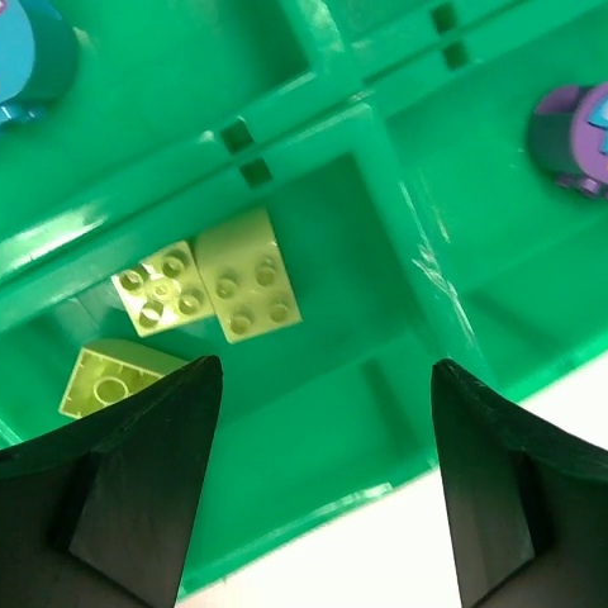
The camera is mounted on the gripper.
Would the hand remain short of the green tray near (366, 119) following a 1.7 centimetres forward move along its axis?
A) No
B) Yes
B
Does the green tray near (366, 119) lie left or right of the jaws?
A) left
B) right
B
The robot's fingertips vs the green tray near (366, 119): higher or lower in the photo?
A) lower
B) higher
A
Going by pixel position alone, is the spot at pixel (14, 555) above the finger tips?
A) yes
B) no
B
